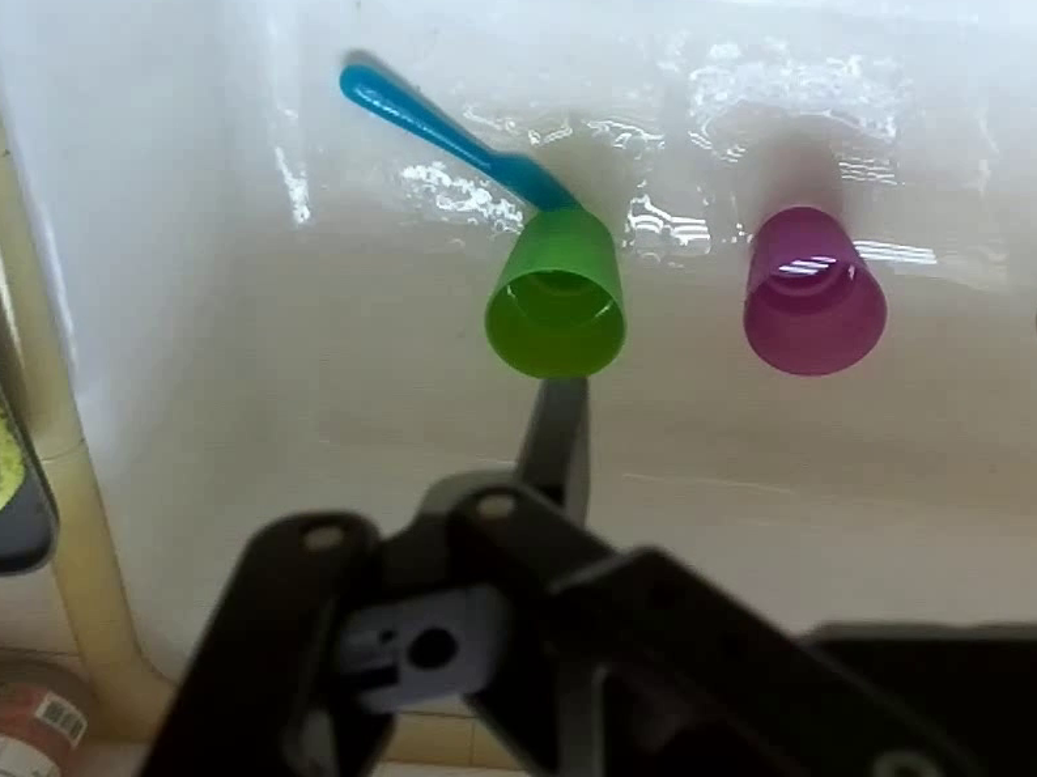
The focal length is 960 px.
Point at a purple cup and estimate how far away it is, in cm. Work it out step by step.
Position in the image: (814, 317)
Endpoints: (746, 330), (862, 259)
Apparent size = sqrt((862 - 746)^2 + (330 - 259)^2) = 136 px
True size: about 7.3 cm
Distance from the camera = focal length * true size / apparent size = 960 * 7.3 / 136 = 51.5 cm
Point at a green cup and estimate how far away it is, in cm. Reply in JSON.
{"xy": [552, 310], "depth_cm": 57.5}
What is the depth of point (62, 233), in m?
0.427
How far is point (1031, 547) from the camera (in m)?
0.696
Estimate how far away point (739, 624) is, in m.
0.087
